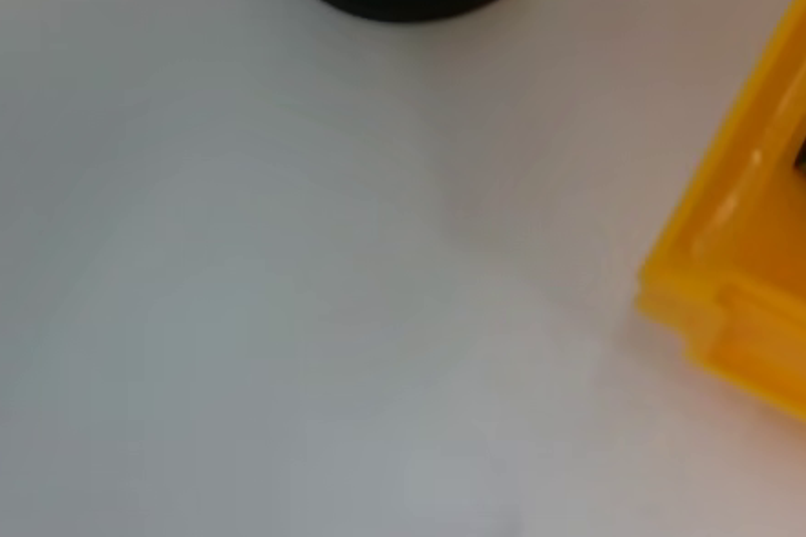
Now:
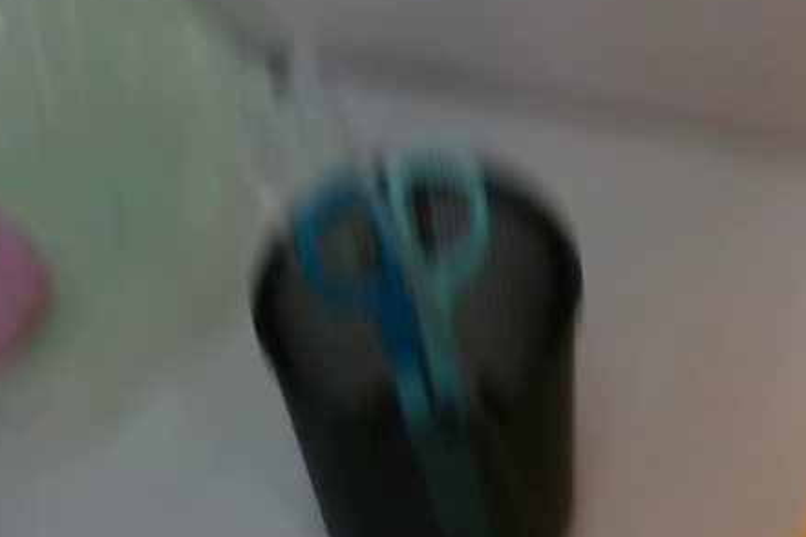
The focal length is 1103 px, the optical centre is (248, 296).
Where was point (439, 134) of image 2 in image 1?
out of view
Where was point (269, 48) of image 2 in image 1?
out of view
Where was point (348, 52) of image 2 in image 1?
out of view
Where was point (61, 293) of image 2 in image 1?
out of view
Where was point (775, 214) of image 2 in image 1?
out of view
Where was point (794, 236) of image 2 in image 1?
out of view
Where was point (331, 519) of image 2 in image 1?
out of view
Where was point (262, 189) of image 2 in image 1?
out of view
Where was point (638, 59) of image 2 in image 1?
out of view
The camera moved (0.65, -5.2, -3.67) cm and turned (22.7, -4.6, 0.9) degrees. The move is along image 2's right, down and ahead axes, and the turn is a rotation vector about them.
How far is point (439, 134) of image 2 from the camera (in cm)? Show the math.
In image 1: out of view, so can't triangulate
Estimated depth ≈ 46.4 cm
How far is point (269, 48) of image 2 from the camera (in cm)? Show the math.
In image 1: out of view, so can't triangulate
Estimated depth ≈ 50.2 cm
